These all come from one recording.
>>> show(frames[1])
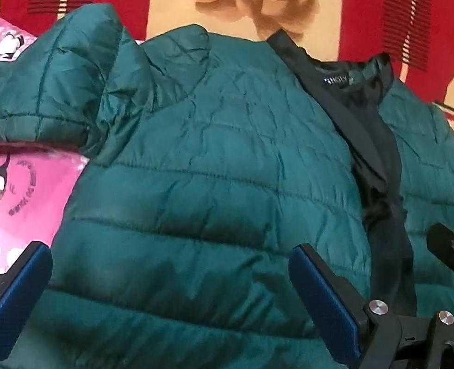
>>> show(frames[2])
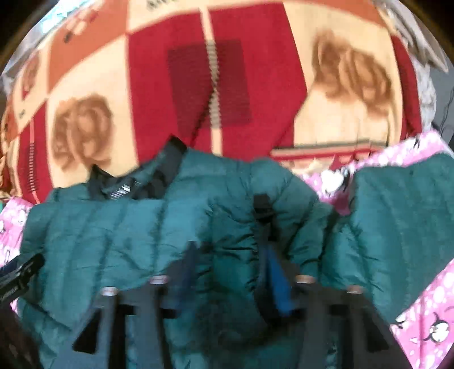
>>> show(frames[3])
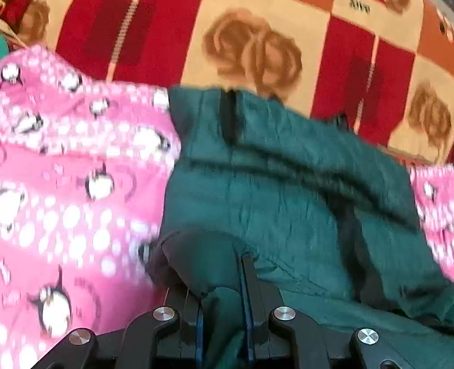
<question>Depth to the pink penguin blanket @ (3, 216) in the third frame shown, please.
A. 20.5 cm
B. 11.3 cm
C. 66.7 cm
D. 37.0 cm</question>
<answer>A. 20.5 cm</answer>
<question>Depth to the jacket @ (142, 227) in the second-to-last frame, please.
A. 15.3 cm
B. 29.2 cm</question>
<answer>A. 15.3 cm</answer>
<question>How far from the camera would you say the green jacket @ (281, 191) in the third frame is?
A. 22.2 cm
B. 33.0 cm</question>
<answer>B. 33.0 cm</answer>
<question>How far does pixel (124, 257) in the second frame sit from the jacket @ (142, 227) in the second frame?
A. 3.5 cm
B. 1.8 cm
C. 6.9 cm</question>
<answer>A. 3.5 cm</answer>
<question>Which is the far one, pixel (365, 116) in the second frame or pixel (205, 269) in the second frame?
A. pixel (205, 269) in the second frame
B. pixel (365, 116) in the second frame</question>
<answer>B. pixel (365, 116) in the second frame</answer>
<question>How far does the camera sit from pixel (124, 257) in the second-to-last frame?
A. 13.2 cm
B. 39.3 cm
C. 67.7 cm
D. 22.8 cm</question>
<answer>A. 13.2 cm</answer>
